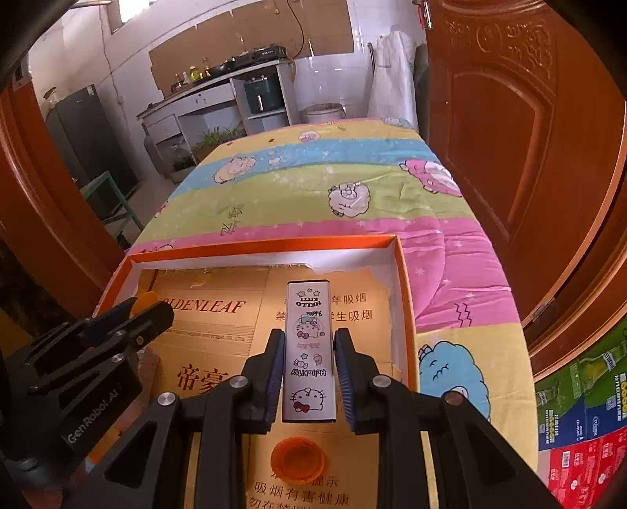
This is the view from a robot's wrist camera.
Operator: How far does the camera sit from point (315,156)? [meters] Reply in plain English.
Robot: Point (315,156) lies at roughly 0.361m from the camera.
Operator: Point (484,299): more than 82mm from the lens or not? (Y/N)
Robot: Y
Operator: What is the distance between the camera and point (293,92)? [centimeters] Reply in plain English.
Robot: Point (293,92) has a depth from the camera of 141.3cm.
